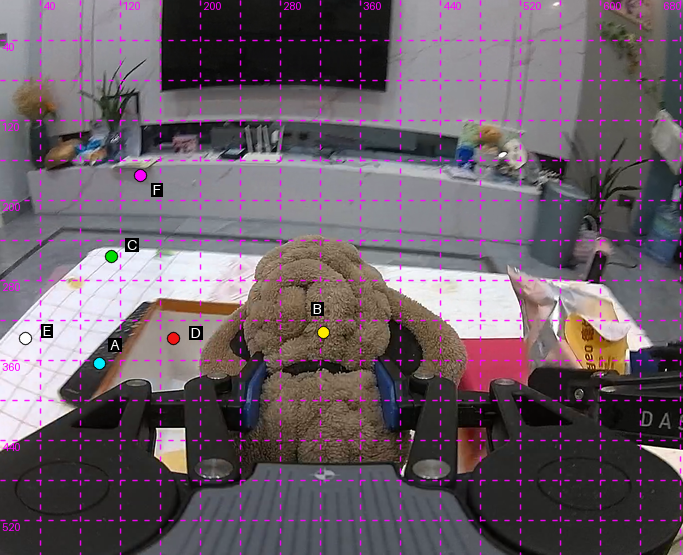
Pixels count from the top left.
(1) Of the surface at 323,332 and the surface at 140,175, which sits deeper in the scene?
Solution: The surface at 140,175.
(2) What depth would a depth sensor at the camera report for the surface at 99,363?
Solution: 0.389 m.
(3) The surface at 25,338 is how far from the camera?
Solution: 0.406 m.
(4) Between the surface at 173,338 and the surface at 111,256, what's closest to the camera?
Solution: The surface at 173,338.
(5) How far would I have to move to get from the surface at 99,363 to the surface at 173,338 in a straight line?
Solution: 0.122 m.
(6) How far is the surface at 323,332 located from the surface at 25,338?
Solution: 0.553 m.
